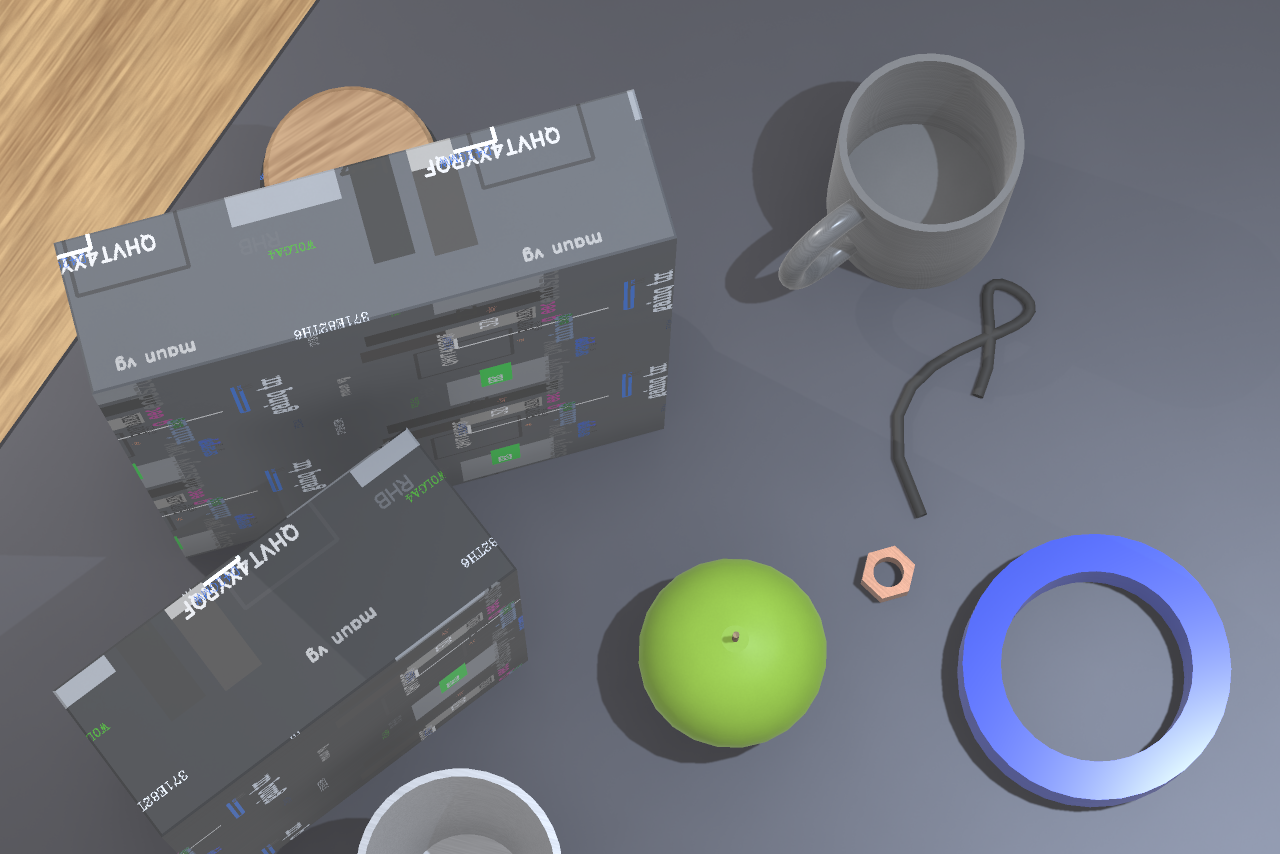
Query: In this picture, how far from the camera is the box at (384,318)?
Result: ~130 cm
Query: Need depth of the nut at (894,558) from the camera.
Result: ~158 cm
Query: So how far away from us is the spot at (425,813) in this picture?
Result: ~151 cm
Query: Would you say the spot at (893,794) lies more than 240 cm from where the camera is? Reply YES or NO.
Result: NO
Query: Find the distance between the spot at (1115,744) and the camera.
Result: ~157 cm
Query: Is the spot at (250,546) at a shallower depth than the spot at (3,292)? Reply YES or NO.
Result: YES
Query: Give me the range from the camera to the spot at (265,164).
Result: ~150 cm
